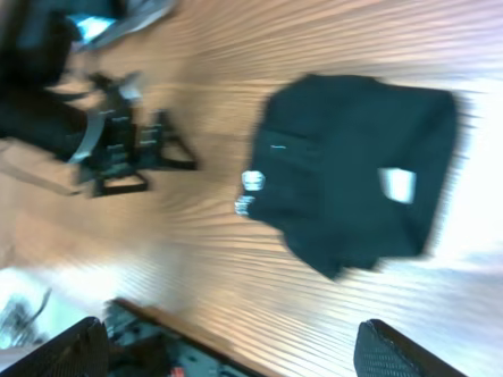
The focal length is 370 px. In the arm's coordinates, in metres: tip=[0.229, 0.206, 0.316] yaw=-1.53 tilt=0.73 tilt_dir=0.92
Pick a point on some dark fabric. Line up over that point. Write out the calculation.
Dark fabric: pixel (349, 125)
Where the gripper would land: (416, 244)
Error right in the image ≈ -0.054 m
Error up in the image ≈ 0.114 m
Image right, in the arm's axes = (cos(yaw), sin(yaw)) = (cos(-1.53), sin(-1.53)) = (0.041, -0.999)
Image up, in the arm's axes = (-sin(yaw), cos(yaw)) = (0.999, 0.041)
Move = error right × image right + error up × image up = -0.054 × (0.041, -0.999) + 0.114 × (0.999, 0.041) = (0.112, 0.059) m
Goal = tip + move = (0.229, 0.206) + (0.112, 0.059) = (0.341, 0.265) m
Length of the move = √(0.112² + 0.059²) = 0.127 m
Lined up before moving (within 0.02 m)? 0.127 ≥ 0.02, so no
